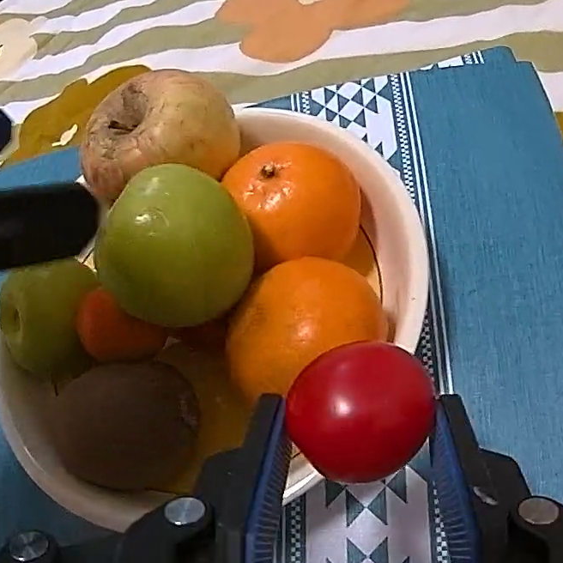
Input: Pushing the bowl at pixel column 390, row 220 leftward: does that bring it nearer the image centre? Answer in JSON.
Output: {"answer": "yes"}
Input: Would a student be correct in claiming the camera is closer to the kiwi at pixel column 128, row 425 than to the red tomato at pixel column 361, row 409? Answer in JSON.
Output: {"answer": "no"}
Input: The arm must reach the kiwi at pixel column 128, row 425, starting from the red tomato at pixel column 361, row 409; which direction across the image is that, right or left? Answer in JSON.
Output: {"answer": "left"}
